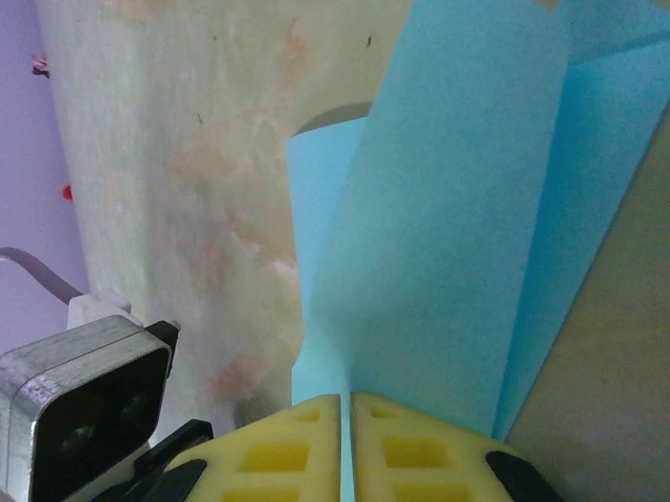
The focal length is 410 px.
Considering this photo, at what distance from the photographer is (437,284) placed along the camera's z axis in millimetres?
73

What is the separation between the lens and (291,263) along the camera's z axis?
0.382 ft

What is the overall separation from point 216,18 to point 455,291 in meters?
0.115

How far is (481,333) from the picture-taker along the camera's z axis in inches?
2.68

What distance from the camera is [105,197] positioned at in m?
0.338

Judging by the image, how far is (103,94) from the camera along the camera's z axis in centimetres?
27.7

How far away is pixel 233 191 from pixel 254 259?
0.025 metres

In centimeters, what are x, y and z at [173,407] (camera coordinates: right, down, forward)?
(-11.0, 10.4, 27.0)

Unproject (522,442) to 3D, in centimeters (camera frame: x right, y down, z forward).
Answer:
(3.1, 3.2, 6.8)

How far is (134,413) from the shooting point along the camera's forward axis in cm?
12.9

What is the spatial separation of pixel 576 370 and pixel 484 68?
46 mm

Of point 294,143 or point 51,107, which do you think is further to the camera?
point 51,107

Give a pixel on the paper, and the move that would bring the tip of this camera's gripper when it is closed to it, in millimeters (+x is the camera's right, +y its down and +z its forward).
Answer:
[450, 263], offset (18, -35, -23)

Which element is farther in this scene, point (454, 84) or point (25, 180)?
point (25, 180)

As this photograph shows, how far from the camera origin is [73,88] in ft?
1.221

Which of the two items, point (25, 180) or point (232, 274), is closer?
point (232, 274)

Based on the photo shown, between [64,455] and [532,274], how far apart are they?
0.125 metres

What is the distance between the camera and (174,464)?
6.4 centimetres
